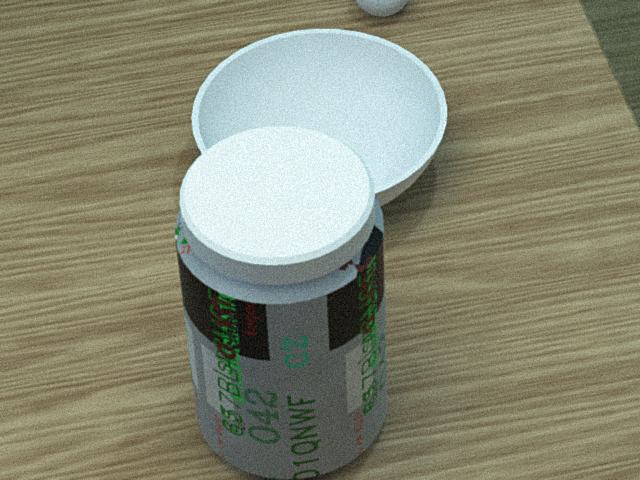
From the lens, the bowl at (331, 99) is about 1054 mm away.
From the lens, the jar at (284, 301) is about 827 mm away.
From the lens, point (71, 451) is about 925 mm away.
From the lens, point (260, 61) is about 1045 mm away.
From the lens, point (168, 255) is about 1002 mm away.
